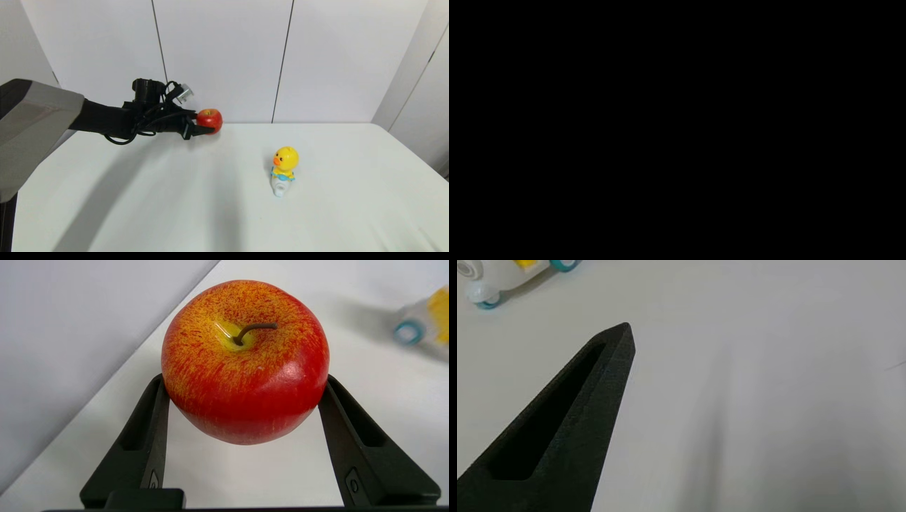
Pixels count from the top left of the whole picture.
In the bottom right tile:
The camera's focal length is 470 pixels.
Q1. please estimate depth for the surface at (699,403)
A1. 10.0 inches

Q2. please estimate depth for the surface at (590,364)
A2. 4.5 inches

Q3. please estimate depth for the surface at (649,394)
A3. 10.5 inches

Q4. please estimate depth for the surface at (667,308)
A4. 12.5 inches

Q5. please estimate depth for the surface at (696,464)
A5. 9.0 inches

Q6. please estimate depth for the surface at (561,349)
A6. 12.2 inches

